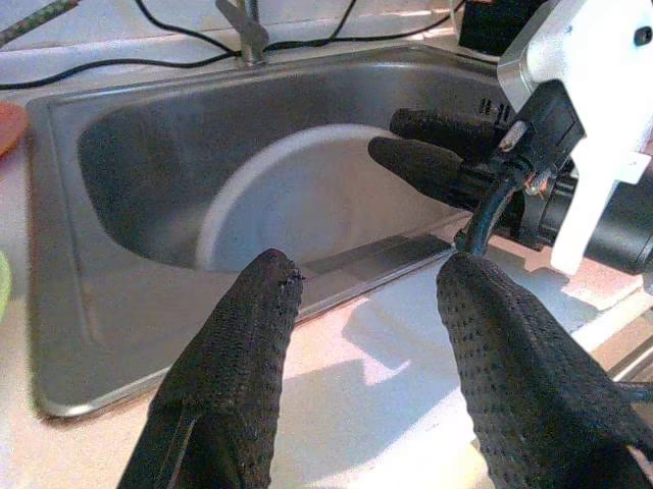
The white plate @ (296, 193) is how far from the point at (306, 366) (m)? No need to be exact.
0.16 meters
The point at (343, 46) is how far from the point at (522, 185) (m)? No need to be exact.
0.56 meters
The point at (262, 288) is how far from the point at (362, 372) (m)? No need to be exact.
0.09 meters
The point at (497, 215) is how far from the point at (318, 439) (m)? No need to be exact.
0.10 meters
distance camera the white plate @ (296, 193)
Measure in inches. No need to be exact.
12 inches
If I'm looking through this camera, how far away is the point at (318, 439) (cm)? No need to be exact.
14 centimeters
